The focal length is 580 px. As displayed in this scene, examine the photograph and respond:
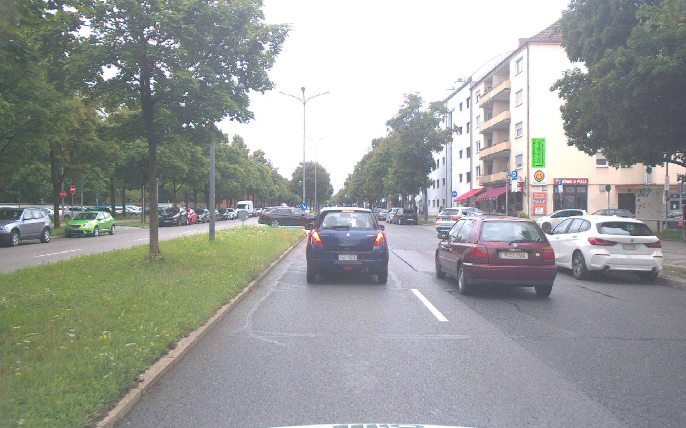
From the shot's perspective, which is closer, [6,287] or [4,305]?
[4,305]

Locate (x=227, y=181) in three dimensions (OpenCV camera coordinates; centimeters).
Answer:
(-1611, -376, 7683)

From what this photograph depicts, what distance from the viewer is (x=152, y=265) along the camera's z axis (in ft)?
40.2

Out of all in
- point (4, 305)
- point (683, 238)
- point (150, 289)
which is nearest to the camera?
point (4, 305)

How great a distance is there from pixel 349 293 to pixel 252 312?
8.29ft

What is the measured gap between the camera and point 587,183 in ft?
161

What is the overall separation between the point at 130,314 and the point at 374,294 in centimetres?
452

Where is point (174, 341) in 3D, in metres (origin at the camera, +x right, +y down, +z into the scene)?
(-1.72, 1.24, 5.70)

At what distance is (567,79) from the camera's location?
2851cm

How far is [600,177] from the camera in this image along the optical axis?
162ft

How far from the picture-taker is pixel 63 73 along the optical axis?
1345 cm

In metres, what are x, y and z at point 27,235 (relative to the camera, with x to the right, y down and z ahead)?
(-14.27, 1.05, 25.62)

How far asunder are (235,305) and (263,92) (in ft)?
21.9

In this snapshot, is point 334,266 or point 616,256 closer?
point 334,266

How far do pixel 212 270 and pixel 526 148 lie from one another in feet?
143

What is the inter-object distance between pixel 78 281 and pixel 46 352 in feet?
18.1

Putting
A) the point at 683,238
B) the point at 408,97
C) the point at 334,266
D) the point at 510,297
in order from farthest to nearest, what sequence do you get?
the point at 408,97
the point at 683,238
the point at 334,266
the point at 510,297

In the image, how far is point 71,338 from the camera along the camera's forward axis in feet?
18.7

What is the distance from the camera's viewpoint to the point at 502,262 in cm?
941

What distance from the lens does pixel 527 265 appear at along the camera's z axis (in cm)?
938

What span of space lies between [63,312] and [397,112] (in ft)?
162

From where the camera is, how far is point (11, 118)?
2800 centimetres
